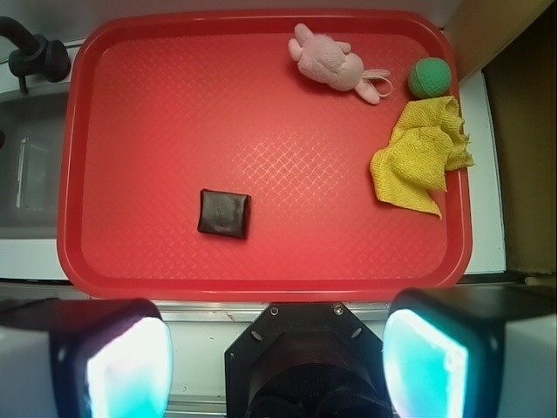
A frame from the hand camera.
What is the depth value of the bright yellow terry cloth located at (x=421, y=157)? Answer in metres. 0.27 m
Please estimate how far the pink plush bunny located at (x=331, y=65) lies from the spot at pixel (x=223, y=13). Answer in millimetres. 134 mm
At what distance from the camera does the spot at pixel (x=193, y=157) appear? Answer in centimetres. 30 cm
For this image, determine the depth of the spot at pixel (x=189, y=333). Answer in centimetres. 29 cm
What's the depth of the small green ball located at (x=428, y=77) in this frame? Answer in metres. 0.27 m
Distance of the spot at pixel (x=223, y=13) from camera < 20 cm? nope
